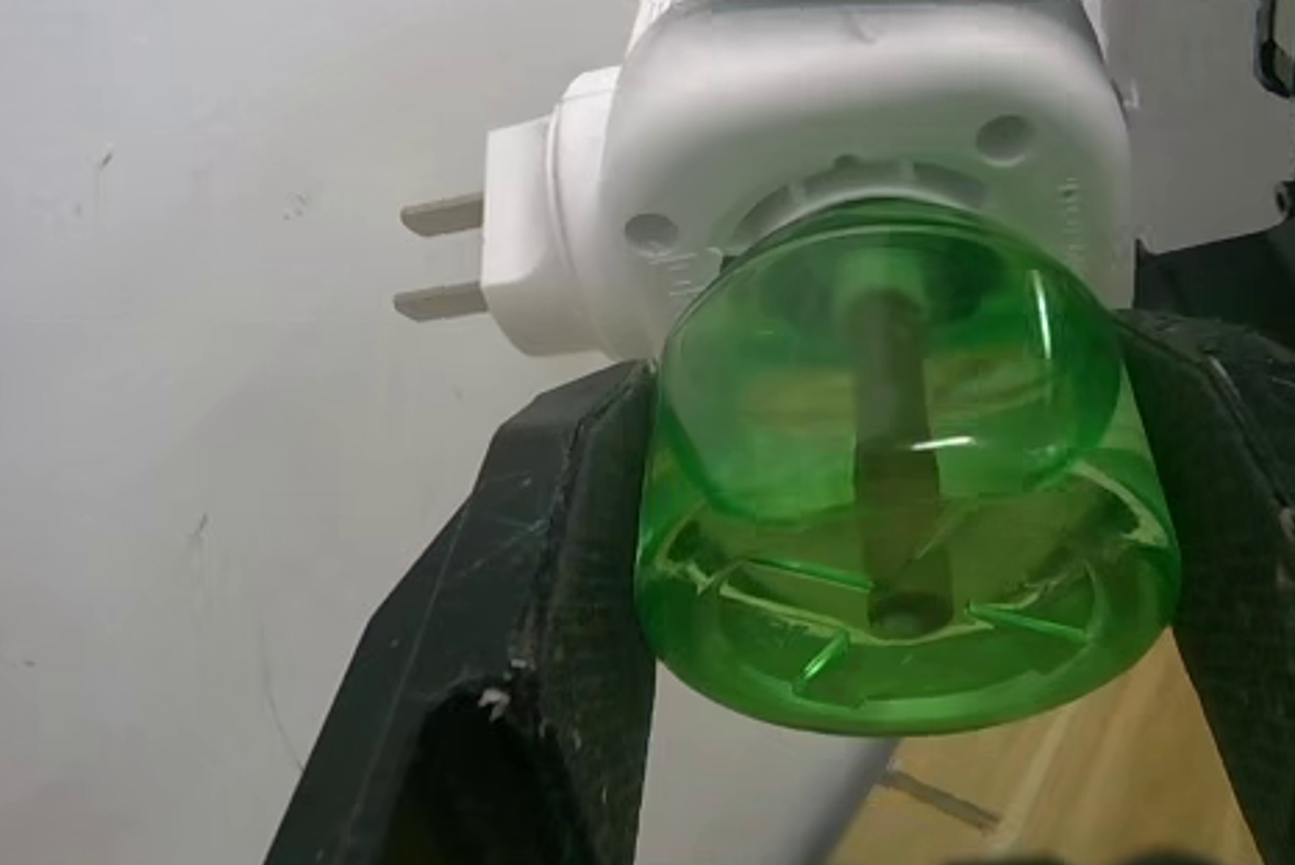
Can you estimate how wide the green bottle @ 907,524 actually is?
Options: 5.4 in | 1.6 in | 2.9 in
1.6 in
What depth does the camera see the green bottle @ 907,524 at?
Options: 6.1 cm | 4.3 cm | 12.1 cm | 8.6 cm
8.6 cm
